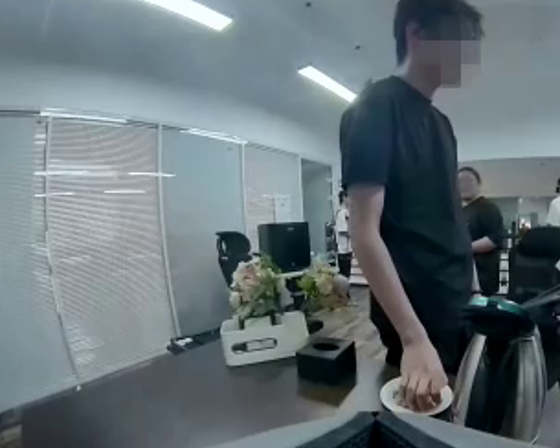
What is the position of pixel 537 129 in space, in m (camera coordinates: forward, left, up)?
(2.791, -3.399, 1.560)

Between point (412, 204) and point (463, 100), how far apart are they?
4152 millimetres

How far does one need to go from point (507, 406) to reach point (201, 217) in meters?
3.389

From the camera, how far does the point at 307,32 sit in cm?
337.1

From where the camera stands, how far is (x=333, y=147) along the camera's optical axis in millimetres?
5171

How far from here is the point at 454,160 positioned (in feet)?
2.194

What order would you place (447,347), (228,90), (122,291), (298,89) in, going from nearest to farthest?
(447,347) → (122,291) → (228,90) → (298,89)

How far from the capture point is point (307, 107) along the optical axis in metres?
4.550

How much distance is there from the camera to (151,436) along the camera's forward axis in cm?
47.5

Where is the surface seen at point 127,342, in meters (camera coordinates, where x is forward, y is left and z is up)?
(2.641, 1.574, -1.082)

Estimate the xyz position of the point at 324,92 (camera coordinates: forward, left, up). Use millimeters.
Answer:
(4338, -595, 2089)

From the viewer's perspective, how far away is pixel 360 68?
4.057 m

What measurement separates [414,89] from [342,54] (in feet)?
12.387

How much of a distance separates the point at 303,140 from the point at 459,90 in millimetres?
2594

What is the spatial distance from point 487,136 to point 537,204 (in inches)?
55.02

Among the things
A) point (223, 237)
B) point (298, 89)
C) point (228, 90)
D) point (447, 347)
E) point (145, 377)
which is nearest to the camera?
point (447, 347)

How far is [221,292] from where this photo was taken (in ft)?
11.337

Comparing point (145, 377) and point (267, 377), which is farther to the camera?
point (145, 377)

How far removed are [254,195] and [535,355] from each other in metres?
3.809

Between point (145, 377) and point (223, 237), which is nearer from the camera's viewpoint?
point (145, 377)

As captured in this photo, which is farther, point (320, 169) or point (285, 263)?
point (320, 169)

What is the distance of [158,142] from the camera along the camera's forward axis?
10.207 feet

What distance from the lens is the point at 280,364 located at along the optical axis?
0.738 metres
